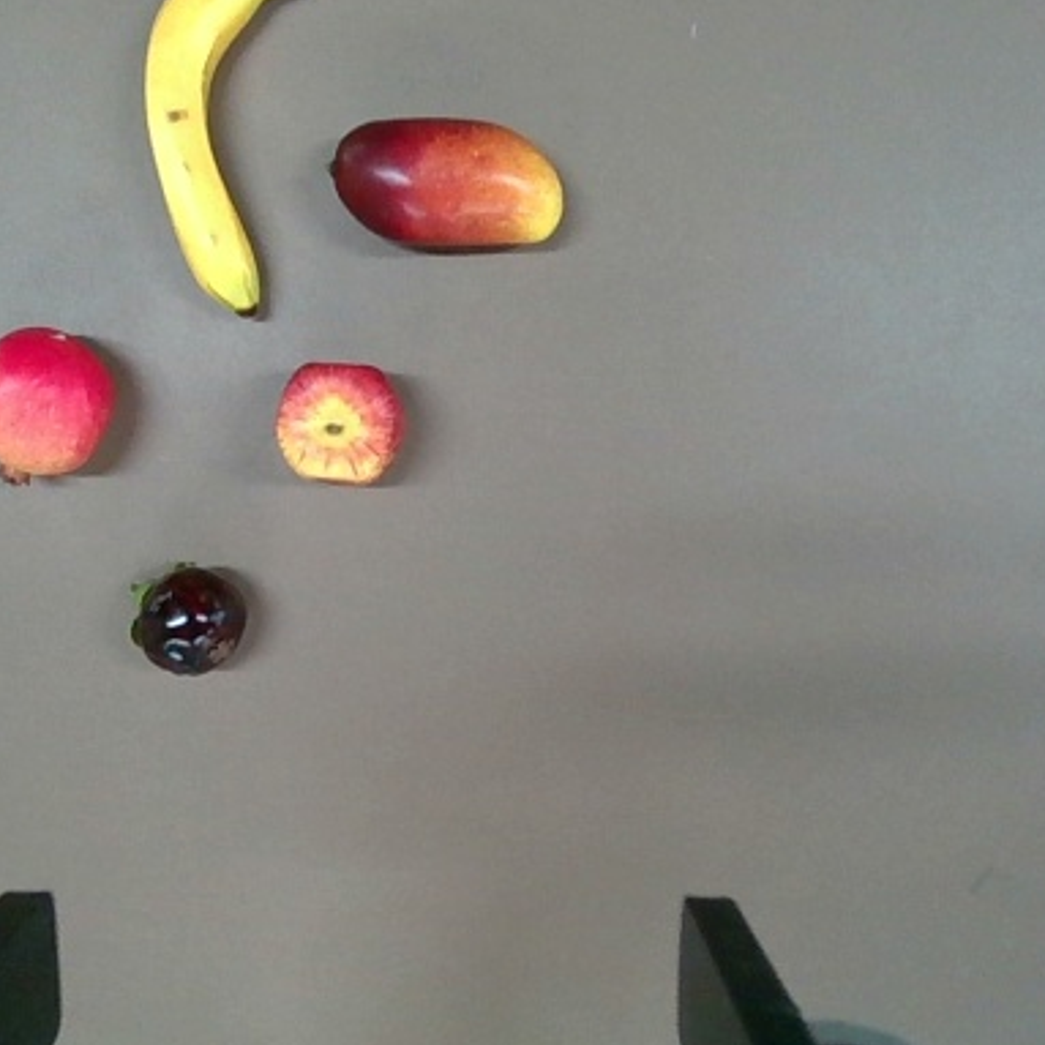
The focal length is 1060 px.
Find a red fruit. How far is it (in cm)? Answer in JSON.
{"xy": [39, 402], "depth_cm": 54.5}
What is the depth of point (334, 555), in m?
0.622
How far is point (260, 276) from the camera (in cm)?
59.8
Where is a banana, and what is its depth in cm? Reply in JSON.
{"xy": [216, 1], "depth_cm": 54.8}
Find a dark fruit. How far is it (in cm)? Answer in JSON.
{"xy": [192, 615], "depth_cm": 57.9}
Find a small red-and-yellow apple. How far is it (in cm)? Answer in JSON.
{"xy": [336, 424], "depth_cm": 54.7}
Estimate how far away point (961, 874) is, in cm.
64.5
